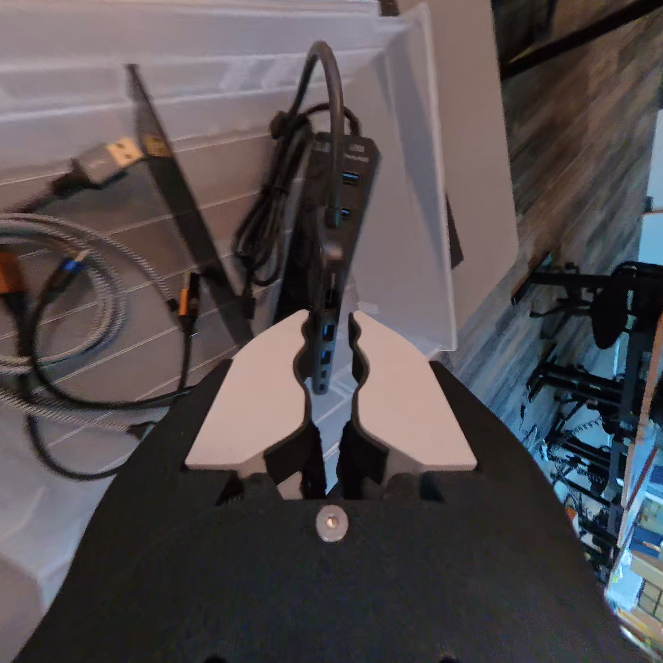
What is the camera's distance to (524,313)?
2158 millimetres

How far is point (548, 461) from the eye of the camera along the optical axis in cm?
339.2

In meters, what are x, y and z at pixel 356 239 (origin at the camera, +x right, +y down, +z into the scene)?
(0.017, -0.065, 0.196)

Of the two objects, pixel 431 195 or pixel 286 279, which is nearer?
pixel 431 195

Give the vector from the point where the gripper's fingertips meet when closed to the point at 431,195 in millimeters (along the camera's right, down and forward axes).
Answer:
(66, -81, 38)

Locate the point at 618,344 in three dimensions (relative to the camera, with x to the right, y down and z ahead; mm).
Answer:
(4154, 182, 4020)

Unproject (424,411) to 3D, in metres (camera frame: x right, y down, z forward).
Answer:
(0.026, 0.022, 0.076)

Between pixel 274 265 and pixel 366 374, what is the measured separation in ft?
0.537

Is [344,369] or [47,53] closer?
[47,53]

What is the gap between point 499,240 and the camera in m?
0.427

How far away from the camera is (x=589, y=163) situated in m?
2.217

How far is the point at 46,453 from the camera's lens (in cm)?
16.8

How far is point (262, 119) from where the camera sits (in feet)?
0.652

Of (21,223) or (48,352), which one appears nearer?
(21,223)

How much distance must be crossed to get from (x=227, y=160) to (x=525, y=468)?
0.231 meters

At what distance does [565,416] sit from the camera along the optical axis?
338.1 centimetres

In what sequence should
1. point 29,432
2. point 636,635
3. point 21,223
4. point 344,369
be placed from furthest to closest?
point 636,635
point 344,369
point 29,432
point 21,223

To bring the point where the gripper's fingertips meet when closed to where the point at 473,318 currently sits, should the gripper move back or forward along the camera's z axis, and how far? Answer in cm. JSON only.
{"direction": "forward", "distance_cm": 162.7}

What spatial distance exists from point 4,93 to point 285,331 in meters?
0.127

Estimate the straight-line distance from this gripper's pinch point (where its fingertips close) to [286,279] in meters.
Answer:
0.084

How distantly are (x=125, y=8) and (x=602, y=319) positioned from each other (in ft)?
9.122

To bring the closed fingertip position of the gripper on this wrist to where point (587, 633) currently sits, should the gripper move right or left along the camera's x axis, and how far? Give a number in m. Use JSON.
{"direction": "right", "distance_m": 0.038}

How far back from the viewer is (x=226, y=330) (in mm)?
219

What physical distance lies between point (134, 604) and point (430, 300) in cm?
22.3

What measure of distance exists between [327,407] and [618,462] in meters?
3.323

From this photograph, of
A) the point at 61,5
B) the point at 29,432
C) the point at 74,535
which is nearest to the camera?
the point at 61,5

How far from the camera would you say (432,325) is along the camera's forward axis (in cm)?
23.5
